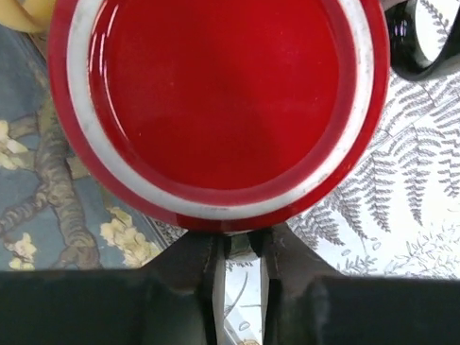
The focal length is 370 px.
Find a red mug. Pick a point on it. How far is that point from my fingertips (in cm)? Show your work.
Where the fingertips would meet: at (243, 209), depth ≈ 14.9 cm
Red mug: at (220, 58), depth ≈ 8.3 cm
Forward = object depth - fingertip depth = 8.3 - 14.9 = -6.6 cm
Right of the fingertips ≈ -0.4 cm
Down from the fingertips ≈ -4.3 cm
Straight-line distance = √(forward² + right² + down²) = √((-6.6)² + (-0.4)² + (-4.3)²) = 7.9 cm
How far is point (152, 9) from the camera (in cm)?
8.0
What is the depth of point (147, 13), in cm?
8.0
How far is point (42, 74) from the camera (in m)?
0.16
